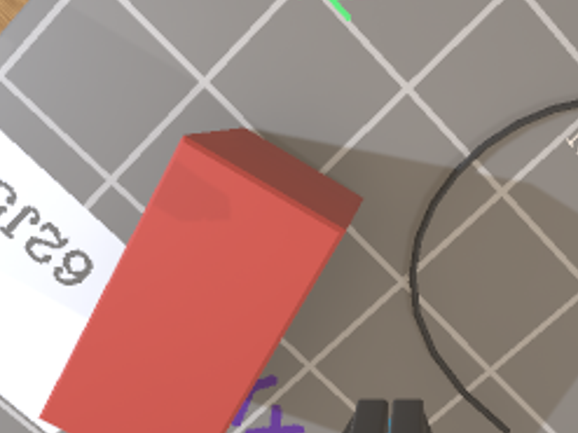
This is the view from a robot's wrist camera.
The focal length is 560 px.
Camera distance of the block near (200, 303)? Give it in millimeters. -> 179 mm.
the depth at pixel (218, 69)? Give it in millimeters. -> 228 mm.
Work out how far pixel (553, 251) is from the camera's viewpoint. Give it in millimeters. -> 211 mm.
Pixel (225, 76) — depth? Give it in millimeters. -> 228 mm.
